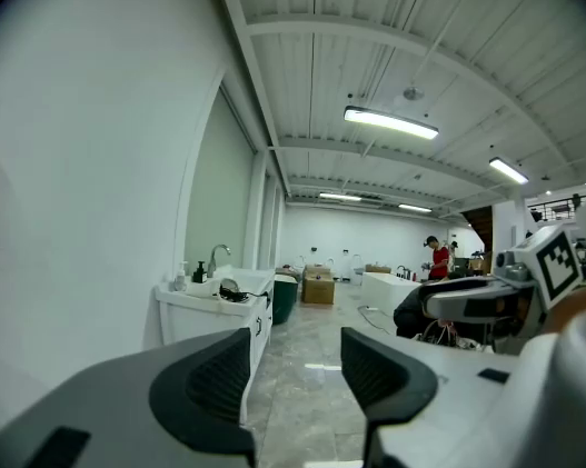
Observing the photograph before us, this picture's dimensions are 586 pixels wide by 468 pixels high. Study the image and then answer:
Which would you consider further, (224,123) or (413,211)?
(413,211)

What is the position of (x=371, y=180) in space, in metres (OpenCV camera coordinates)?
(2.057, -1.431, 4.078)

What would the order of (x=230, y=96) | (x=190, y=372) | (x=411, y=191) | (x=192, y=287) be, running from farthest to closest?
(x=411, y=191), (x=230, y=96), (x=192, y=287), (x=190, y=372)

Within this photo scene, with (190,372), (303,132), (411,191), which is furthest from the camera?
(411,191)

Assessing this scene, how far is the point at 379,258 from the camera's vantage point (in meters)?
4.39

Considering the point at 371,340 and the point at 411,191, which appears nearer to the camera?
the point at 371,340

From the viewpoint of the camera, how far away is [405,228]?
4.41 m

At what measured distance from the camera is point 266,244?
3.69 metres

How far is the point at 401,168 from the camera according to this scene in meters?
3.16

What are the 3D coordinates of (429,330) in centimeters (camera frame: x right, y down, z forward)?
(130.1, 90.4, 116.0)

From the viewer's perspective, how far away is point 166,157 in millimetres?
748

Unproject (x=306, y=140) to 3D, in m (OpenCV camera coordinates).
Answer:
(0.224, -1.653, 2.770)

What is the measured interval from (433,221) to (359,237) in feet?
8.41

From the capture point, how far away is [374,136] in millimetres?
2295

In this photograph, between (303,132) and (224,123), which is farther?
(303,132)

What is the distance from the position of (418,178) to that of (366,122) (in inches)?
107.20

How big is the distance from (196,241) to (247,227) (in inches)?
52.67

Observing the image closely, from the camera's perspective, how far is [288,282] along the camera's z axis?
2.10 m

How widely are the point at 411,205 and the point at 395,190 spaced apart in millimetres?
732

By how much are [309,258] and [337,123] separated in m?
3.30

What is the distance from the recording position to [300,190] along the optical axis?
4.66 meters

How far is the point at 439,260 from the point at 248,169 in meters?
3.72

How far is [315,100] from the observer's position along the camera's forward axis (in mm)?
1905
